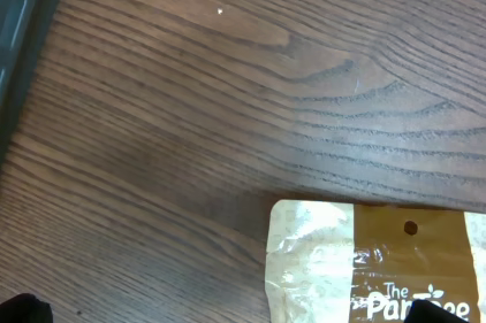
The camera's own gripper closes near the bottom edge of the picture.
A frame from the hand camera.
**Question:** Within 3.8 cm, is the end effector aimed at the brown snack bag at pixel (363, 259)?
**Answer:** No

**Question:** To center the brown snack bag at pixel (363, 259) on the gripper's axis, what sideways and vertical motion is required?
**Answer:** Right by 7.3 cm / down by 4.6 cm

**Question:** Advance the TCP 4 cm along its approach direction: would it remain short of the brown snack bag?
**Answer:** Yes

